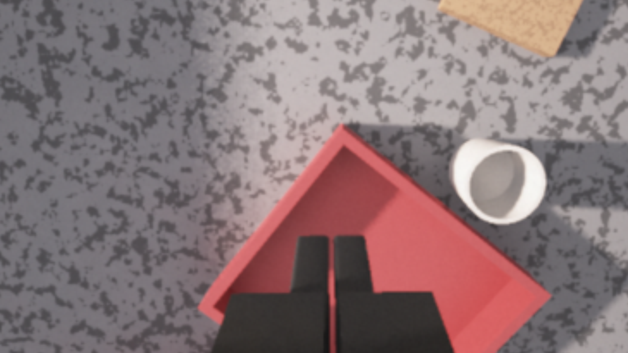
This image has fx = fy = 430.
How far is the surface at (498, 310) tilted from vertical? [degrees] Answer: 0
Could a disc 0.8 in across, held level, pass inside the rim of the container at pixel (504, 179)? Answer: Yes.
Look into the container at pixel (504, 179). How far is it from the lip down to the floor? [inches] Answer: 1.2
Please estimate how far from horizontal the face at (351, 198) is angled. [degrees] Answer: 0
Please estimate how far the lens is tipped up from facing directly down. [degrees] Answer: 13
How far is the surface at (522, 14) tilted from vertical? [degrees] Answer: 90
